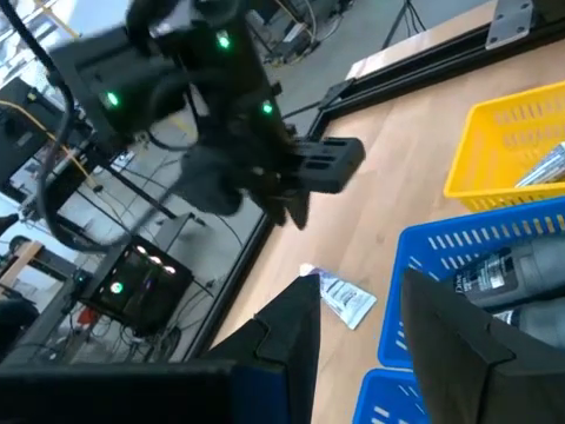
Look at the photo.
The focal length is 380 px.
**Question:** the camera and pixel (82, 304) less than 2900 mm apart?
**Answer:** yes

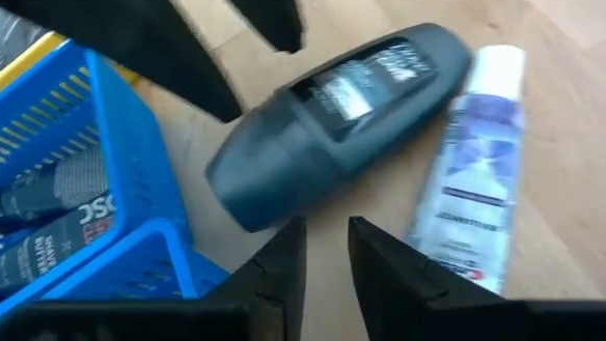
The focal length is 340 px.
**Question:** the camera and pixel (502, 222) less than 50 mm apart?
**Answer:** no

